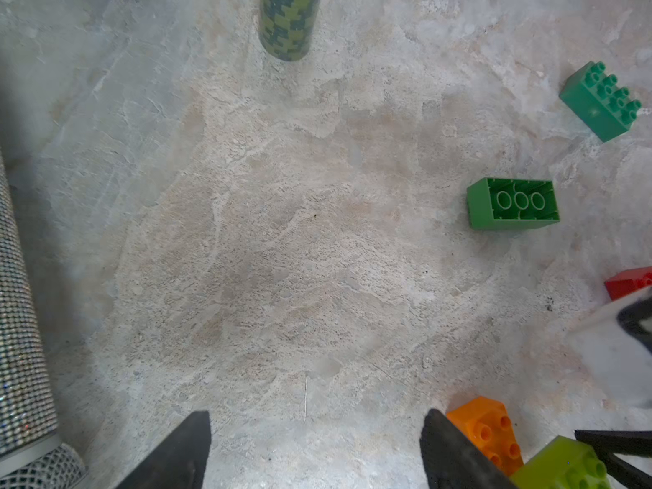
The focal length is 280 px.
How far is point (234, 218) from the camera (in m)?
0.176
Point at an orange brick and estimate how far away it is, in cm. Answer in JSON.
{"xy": [481, 419], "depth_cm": 17.2}
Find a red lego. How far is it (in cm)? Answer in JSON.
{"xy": [637, 278], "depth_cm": 22.4}
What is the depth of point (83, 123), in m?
0.166
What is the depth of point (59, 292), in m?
0.149
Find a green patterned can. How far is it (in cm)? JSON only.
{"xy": [286, 13], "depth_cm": 17.3}
